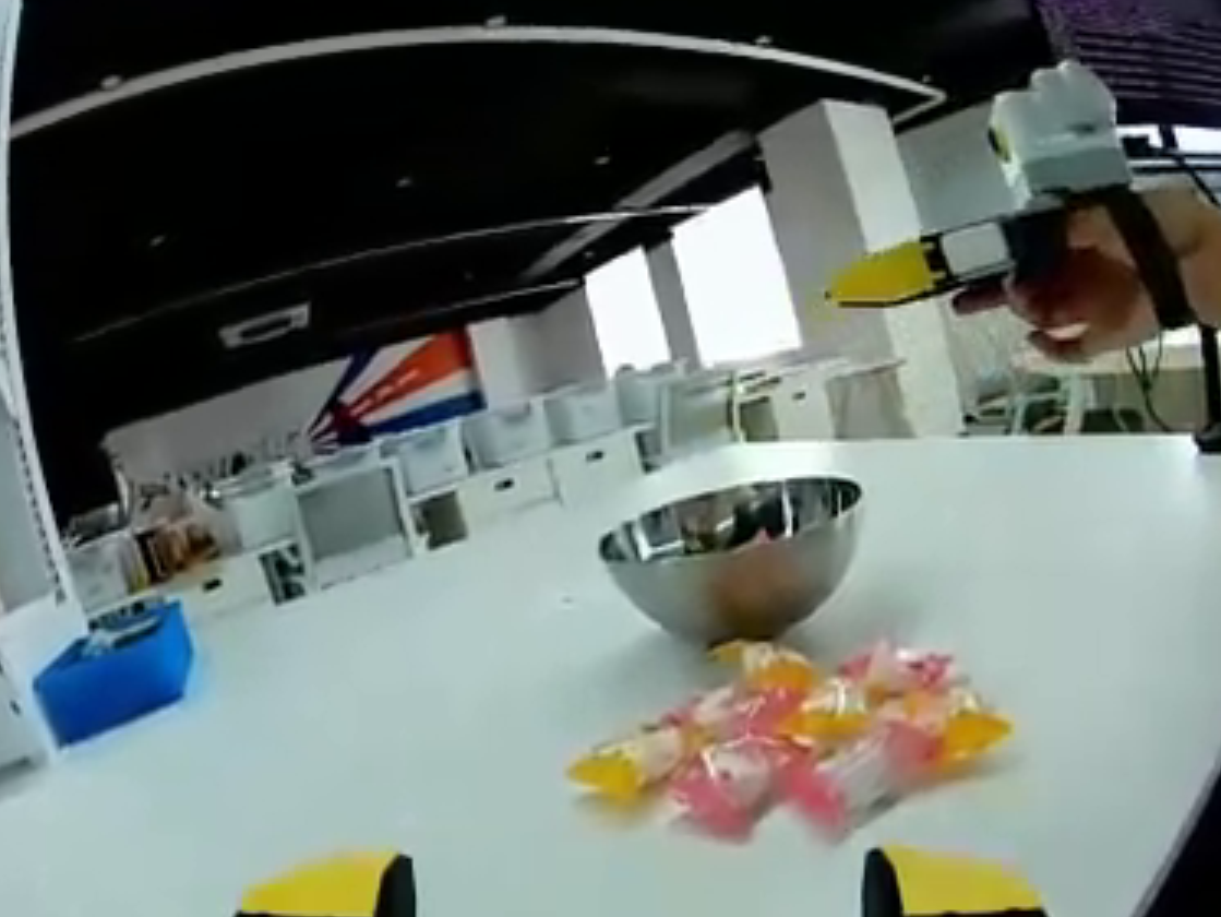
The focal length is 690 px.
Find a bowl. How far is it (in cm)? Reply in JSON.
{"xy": [744, 558], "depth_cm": 41.5}
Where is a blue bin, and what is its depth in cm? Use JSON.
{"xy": [90, 695], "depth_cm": 60.5}
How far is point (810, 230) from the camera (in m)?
4.33
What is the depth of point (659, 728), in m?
0.36
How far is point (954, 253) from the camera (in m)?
0.29
